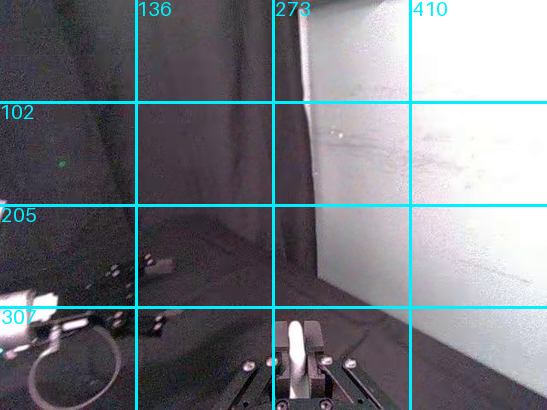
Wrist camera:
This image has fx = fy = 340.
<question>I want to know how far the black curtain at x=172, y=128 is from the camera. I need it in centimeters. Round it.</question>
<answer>81 cm.</answer>
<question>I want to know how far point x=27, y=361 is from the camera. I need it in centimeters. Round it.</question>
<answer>46 cm.</answer>
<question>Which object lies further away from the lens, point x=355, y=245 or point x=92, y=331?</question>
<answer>Point x=355, y=245.</answer>
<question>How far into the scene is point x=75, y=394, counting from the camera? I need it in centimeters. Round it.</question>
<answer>40 cm.</answer>
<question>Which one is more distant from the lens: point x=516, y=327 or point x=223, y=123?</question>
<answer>Point x=223, y=123.</answer>
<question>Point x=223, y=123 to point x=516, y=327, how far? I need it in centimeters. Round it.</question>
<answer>77 cm.</answer>
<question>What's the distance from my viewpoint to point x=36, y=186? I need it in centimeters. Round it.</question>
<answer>69 cm.</answer>
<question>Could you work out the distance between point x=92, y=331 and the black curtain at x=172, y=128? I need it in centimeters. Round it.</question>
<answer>48 cm.</answer>
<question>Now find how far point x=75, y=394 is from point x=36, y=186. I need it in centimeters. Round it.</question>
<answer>47 cm.</answer>
